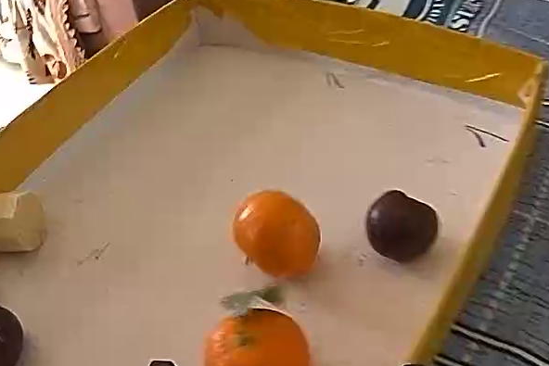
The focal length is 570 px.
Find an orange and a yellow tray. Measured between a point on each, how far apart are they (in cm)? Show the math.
Orange: at (258, 360), depth ≈ 18.4 cm
Yellow tray: at (233, 93), depth ≈ 32.5 cm
Gap in the image plane ≈ 12.4 cm
Depth gap = 32.5 - 18.4 = 14.1 cm
Total distance = sqrt(gap in the image plane^2 + depth gap^2) = sqrt(12.4^2 + 14.1^2) = 18.8 cm
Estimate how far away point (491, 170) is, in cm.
26.3
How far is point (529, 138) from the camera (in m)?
0.243
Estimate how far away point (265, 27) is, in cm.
34.0
